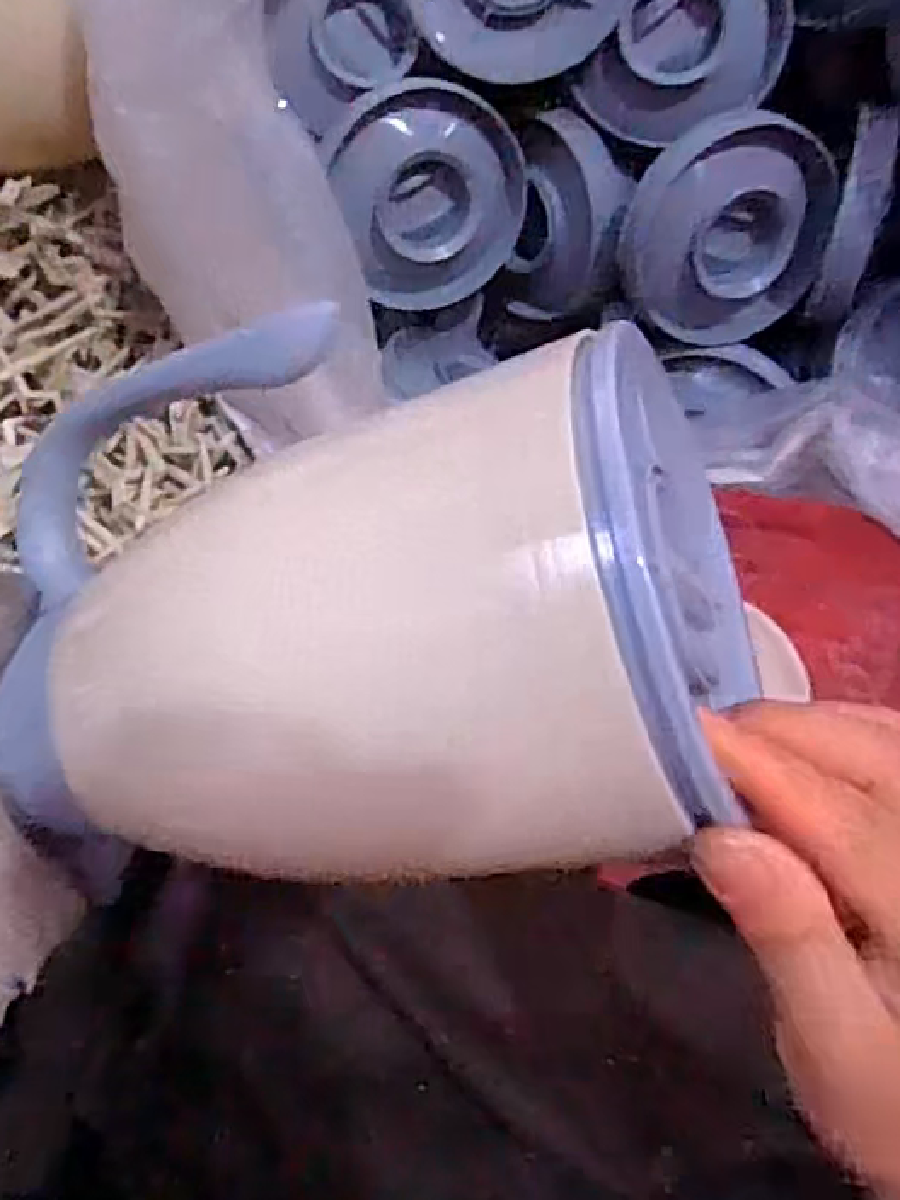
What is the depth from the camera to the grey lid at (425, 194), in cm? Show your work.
Opposite edges: (422, 77), (422, 312)
Physical size across the view ≈ 15.1 cm
Apparent size = 312 − 77 = 235 px
Focal length ≈ 990 px
Distance from the camera = focal length × physical size ÷ apparent size = 990 × 15.1 ÷ 235 = 63.6 cm
